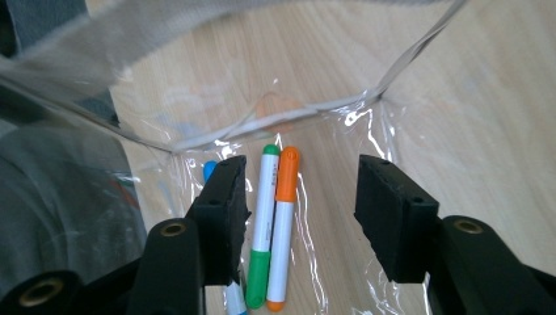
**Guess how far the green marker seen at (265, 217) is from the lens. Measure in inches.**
approximately 9.2 inches

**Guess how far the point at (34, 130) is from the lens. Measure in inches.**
approximately 12.7 inches

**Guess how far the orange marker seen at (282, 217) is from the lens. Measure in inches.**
approximately 9.2 inches

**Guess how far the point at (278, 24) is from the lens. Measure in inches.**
approximately 11.0 inches

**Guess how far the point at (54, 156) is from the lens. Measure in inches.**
approximately 12.0 inches

